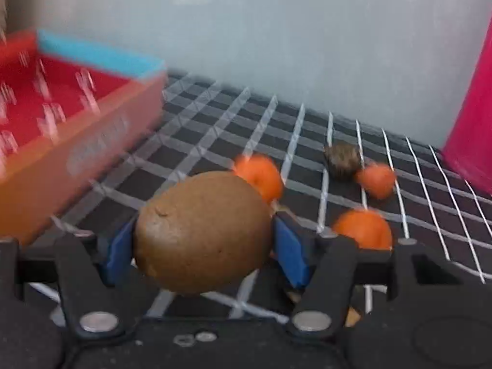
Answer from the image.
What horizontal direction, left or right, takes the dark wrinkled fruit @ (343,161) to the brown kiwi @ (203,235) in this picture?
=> Left.
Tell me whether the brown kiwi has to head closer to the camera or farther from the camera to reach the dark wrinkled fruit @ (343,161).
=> Farther.
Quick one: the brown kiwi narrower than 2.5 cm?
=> Nope.
